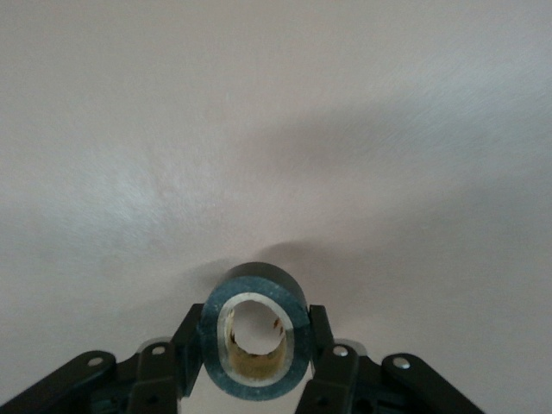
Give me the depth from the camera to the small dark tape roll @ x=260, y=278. 13.5 centimetres.
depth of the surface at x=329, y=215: 18.0 centimetres.
